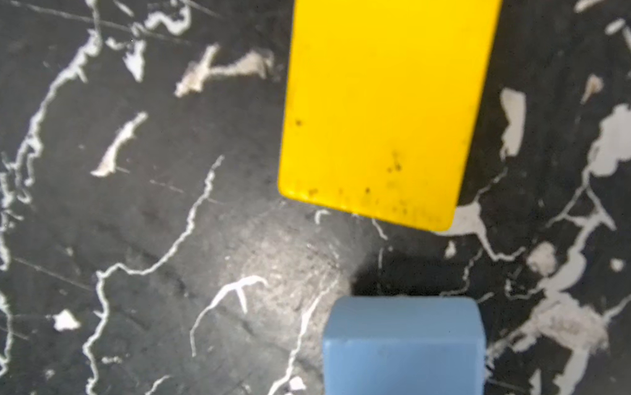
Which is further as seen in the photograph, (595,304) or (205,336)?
(205,336)

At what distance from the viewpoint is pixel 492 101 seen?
0.071 meters

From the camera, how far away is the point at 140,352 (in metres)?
0.109

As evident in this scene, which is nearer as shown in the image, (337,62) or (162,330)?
(337,62)

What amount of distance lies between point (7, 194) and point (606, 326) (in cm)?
13.0

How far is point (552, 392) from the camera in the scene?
0.079 m

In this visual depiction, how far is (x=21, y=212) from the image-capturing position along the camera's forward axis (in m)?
0.108

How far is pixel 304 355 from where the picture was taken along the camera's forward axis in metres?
0.096

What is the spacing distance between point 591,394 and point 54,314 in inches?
4.90

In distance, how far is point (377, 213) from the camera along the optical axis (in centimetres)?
6.8

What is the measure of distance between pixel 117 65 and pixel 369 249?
0.058m

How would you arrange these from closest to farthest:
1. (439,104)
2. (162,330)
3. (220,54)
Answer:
(439,104)
(220,54)
(162,330)

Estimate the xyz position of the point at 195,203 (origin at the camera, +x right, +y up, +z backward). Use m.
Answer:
(-0.023, -0.001, -0.094)

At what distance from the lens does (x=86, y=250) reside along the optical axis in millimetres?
106

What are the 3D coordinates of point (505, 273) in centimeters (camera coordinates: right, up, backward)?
(3.8, -1.4, -7.7)

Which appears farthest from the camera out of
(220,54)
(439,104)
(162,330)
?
(162,330)

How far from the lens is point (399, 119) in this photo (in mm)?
63

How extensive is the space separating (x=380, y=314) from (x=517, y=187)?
0.034m

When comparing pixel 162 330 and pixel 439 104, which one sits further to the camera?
pixel 162 330

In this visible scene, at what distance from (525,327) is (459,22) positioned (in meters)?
0.057

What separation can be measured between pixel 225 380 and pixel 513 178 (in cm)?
7.9

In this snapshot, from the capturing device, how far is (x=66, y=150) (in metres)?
0.100

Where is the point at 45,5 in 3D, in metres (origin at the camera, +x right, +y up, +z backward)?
(-0.049, 0.033, -0.093)
